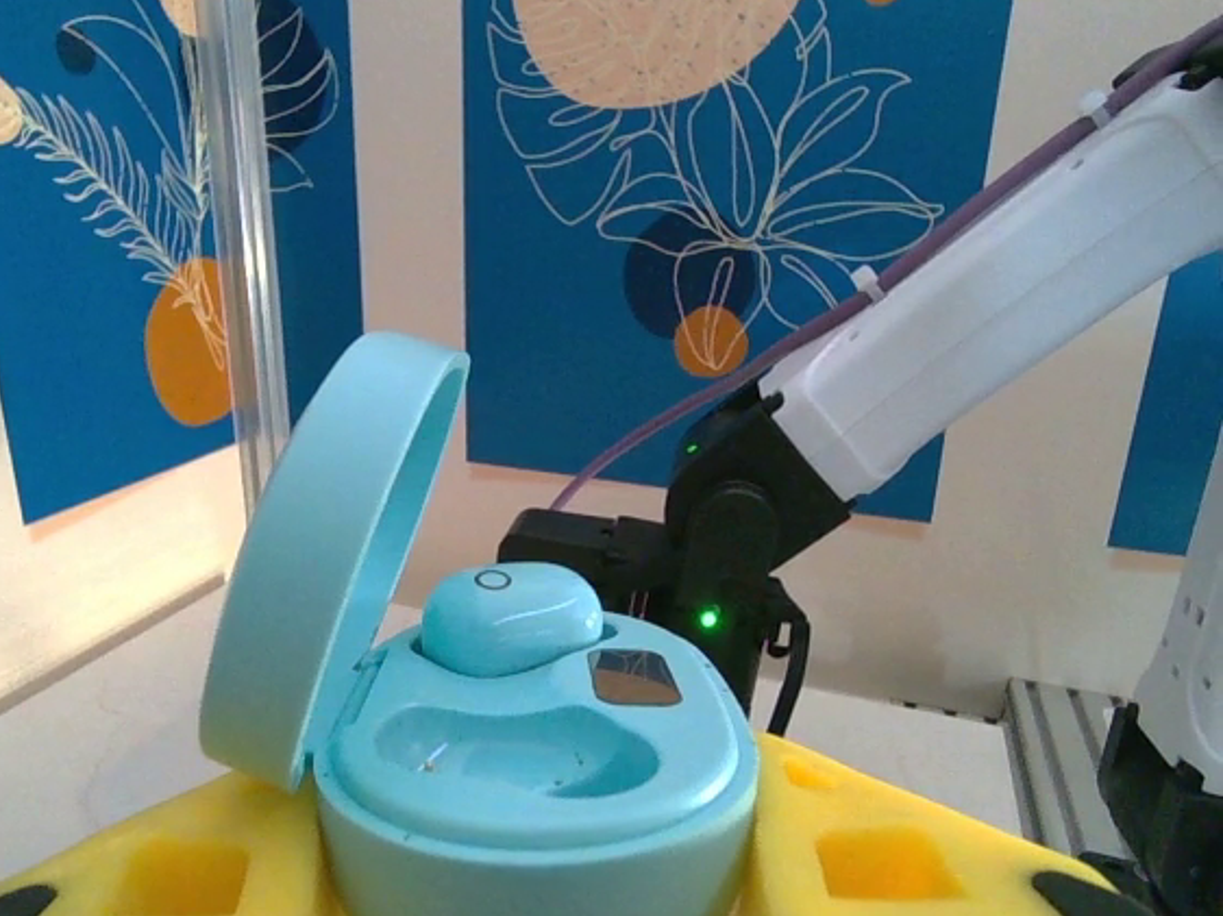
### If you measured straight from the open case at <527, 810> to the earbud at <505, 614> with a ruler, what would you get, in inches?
1.0 in

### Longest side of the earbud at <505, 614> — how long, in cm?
2.0 cm

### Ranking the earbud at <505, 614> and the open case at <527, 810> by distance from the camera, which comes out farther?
the earbud

